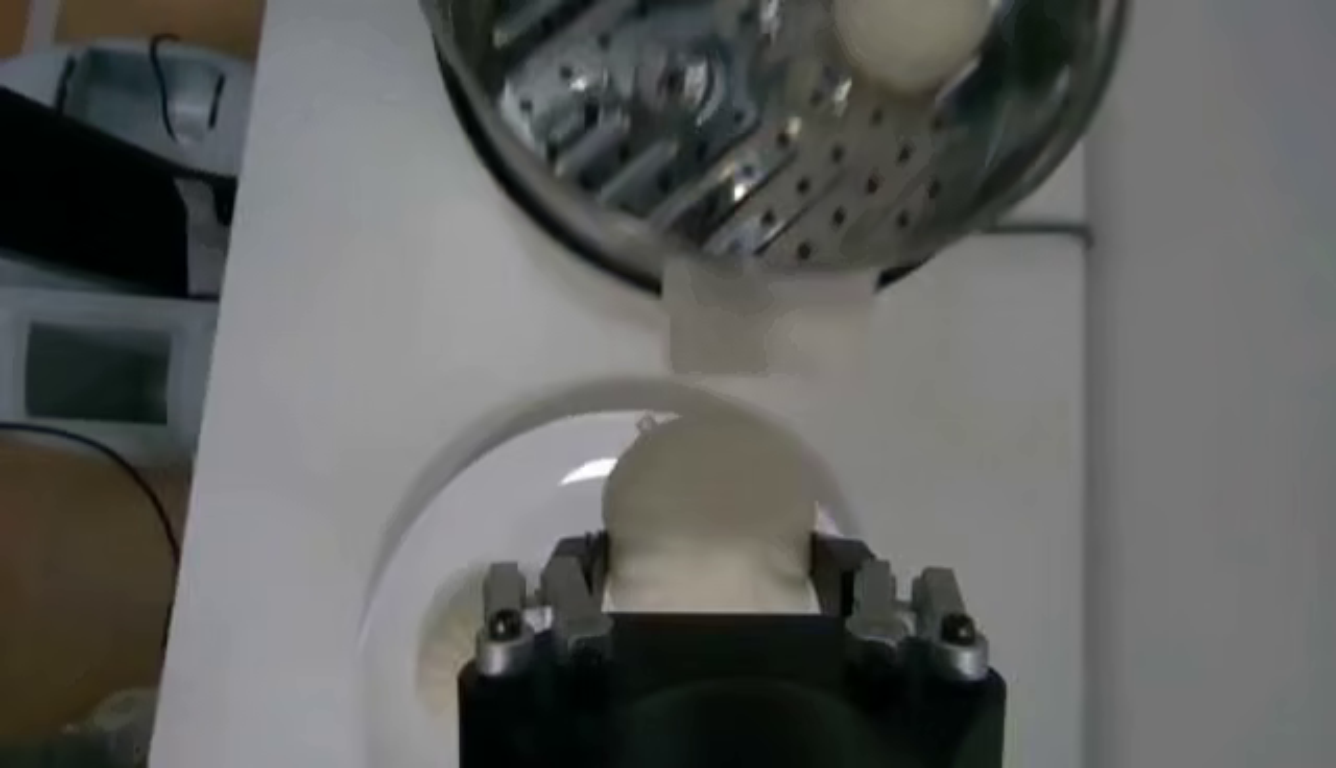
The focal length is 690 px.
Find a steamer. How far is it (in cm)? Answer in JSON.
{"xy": [710, 145], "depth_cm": 32.6}
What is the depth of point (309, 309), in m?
0.437
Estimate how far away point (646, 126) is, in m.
0.322
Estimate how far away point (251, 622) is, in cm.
41.0
